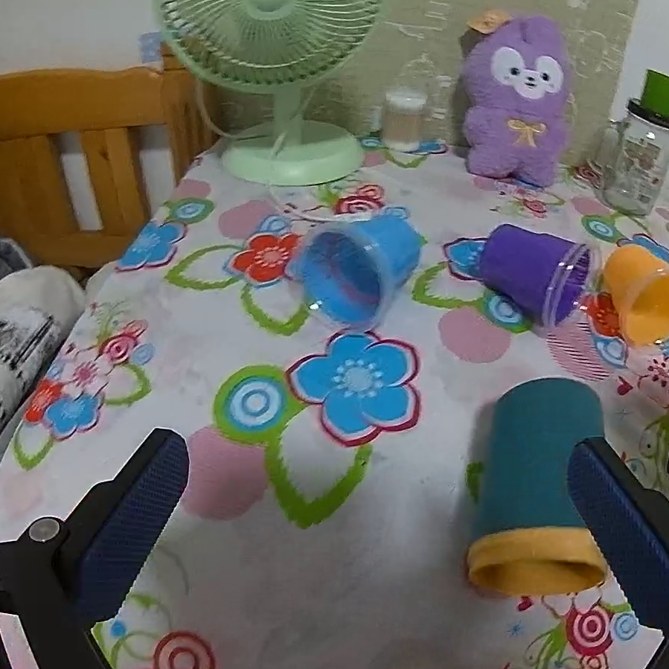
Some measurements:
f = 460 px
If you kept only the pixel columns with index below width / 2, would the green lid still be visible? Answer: no
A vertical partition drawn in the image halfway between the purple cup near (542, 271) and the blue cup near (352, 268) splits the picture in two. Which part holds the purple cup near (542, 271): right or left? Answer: right
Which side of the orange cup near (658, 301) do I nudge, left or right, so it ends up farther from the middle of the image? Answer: left
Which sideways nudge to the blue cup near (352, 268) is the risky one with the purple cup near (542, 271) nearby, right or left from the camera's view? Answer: right
